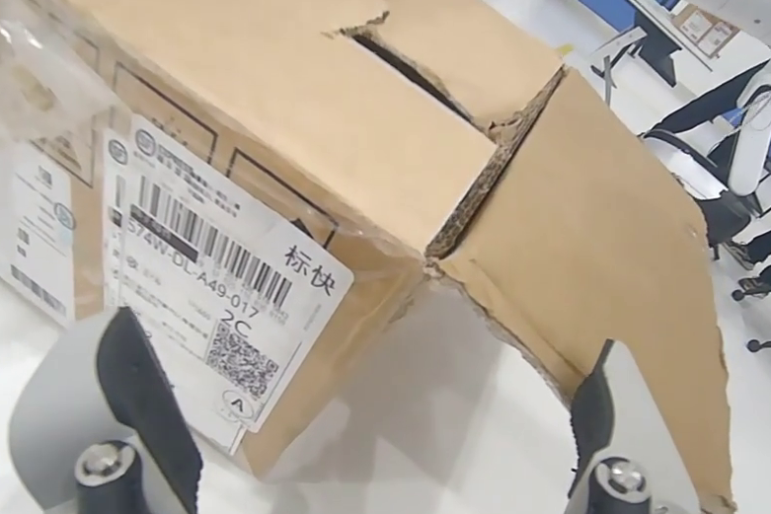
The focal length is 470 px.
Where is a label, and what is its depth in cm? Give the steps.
Location: (233, 294)
Edges: (104, 225), (299, 366)
Size in pixels = √((299 - 104)² + (366 - 225)²) = 241 px
Real size ≈ 8.1 cm
Depth = focal length · real size / size in pixels = 470 · 8.1 / 241 = 15.8 cm
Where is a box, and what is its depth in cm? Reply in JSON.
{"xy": [334, 127], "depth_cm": 12.7}
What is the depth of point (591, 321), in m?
0.145
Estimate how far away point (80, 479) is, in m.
0.075
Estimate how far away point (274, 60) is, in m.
0.133
